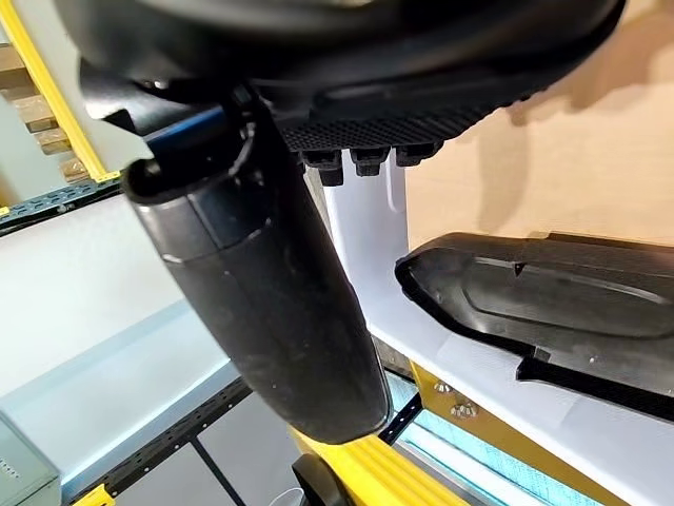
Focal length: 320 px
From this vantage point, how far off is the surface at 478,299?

35.0 cm

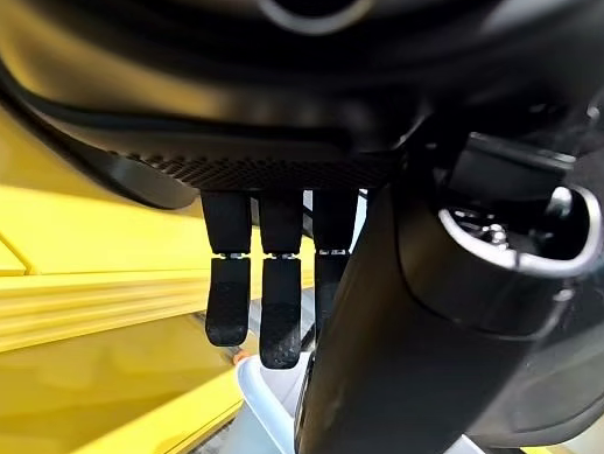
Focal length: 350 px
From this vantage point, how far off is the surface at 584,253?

4.7 cm

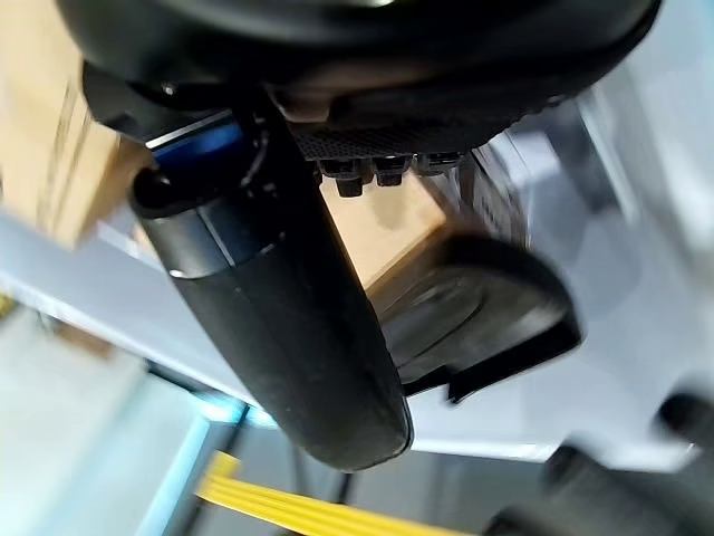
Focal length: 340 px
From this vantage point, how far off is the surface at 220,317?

5.4 cm

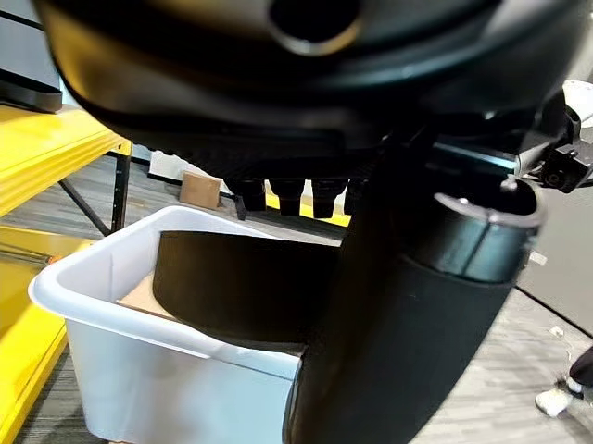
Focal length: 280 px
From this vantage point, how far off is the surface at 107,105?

5.1 cm

